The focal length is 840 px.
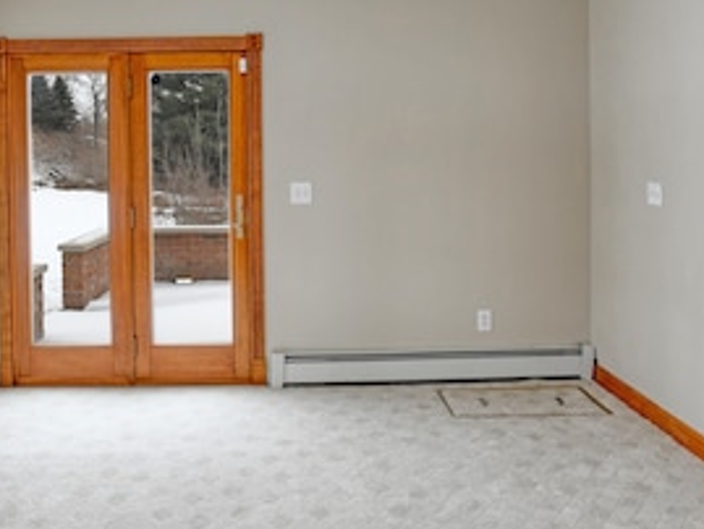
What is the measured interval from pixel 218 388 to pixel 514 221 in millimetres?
2040

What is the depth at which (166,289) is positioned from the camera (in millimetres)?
5136

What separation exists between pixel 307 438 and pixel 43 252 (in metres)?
2.06

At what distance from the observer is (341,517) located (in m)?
3.35

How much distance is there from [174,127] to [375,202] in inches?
51.0

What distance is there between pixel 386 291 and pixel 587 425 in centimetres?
137

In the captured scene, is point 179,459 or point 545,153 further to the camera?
point 545,153

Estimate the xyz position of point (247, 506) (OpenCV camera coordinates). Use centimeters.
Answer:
(-42, 95, 344)

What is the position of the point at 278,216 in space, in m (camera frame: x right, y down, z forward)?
(-0.45, -0.30, 5.05)

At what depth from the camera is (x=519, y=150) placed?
5.11m

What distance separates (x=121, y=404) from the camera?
4774mm

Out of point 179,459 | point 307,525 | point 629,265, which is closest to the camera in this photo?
point 307,525

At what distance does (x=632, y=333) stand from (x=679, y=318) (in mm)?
570

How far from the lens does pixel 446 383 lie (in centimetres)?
517

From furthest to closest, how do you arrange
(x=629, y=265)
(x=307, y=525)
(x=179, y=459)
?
(x=629, y=265)
(x=179, y=459)
(x=307, y=525)

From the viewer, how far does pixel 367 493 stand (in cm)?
357

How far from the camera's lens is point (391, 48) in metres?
4.97

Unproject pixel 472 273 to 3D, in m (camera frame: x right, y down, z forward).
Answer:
(0.71, 0.04, 5.17)

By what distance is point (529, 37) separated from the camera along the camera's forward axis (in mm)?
5032

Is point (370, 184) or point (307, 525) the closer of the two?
point (307, 525)

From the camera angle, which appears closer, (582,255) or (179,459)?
(179,459)

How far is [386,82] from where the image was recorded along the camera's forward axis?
197 inches

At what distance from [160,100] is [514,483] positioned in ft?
9.55
